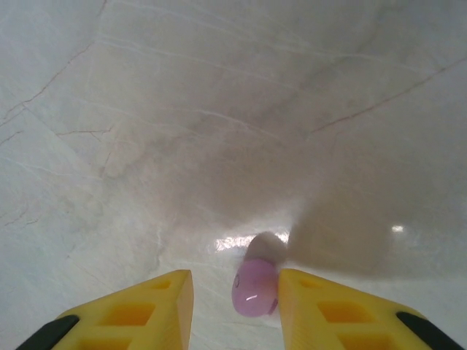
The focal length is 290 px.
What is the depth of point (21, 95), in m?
0.108
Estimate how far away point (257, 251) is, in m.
0.101
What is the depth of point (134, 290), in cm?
7.5
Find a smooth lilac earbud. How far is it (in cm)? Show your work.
Location: (255, 284)
Edge pixels: (255, 259), (255, 316)
Span in the image = 316 − 259 = 57 px
Actual span ≈ 1.9 cm
Distance = focal length × actual span / span in the image = 290 × 1.9 / 57 = 9.7 cm
